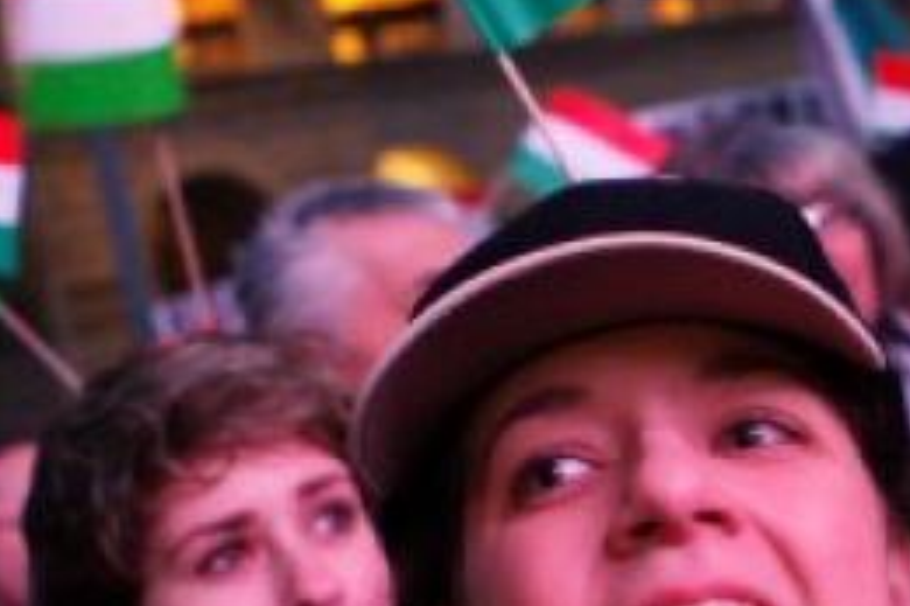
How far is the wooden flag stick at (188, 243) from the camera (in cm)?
540.4
